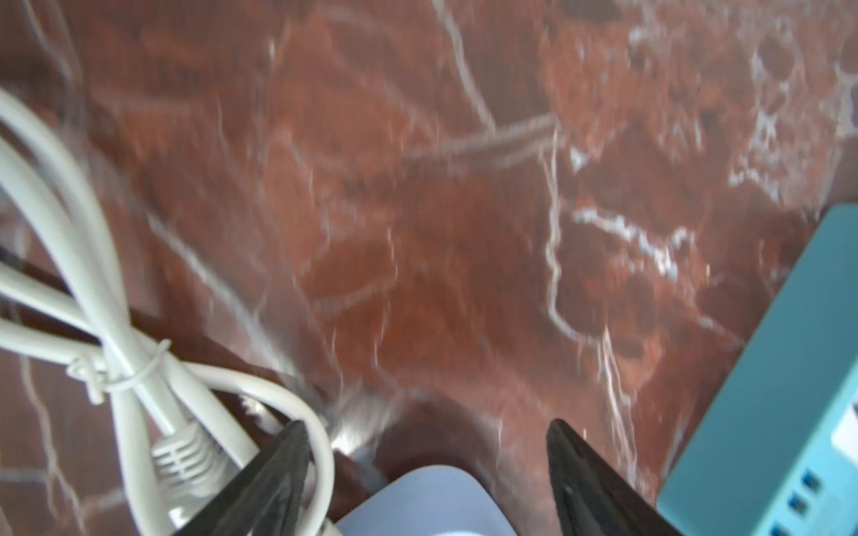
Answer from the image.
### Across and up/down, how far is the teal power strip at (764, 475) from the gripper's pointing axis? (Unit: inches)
You'd move 5.1 in right and 1.2 in down.

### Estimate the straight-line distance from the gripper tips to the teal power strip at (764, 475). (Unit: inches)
Around 5.2 in, I'd say.

